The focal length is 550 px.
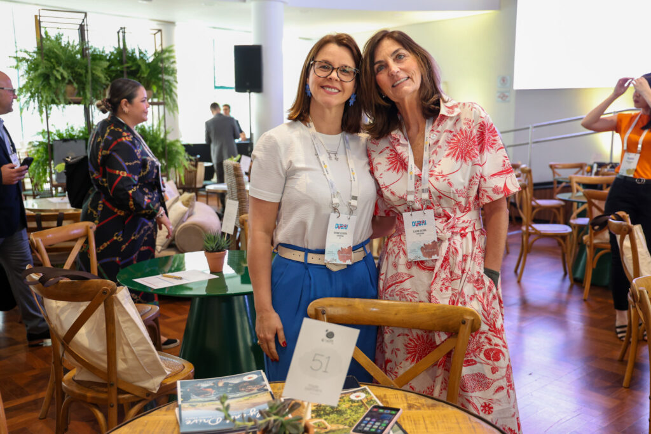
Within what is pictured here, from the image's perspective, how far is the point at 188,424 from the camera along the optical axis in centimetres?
116

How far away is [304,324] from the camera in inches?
39.0

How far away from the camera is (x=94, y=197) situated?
127 inches

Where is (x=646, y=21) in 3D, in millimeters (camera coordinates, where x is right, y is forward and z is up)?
(4817, 8305, 2935)

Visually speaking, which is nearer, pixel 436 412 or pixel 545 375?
pixel 436 412

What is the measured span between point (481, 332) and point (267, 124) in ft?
22.2

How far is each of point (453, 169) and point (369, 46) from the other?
480 mm

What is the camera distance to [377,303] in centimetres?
157

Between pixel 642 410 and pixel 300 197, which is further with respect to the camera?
pixel 642 410

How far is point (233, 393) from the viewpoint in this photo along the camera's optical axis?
1271 mm

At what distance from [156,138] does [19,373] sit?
360cm

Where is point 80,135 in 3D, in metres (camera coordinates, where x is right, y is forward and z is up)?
(-2.73, 6.16, 0.91)

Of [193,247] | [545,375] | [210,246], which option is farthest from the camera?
[193,247]

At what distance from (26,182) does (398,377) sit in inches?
421

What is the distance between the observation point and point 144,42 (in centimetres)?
1209

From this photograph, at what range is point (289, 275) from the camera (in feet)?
5.53

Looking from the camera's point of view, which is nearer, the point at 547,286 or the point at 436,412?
the point at 436,412

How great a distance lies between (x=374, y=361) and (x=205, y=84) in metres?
12.6

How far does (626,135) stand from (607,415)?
1.87m

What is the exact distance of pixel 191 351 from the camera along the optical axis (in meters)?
2.72

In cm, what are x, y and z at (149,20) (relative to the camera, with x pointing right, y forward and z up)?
(-366, 1153, 409)

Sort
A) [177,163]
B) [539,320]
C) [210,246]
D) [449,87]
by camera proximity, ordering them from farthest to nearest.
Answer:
[449,87] → [177,163] → [539,320] → [210,246]

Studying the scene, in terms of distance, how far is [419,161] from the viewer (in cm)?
175
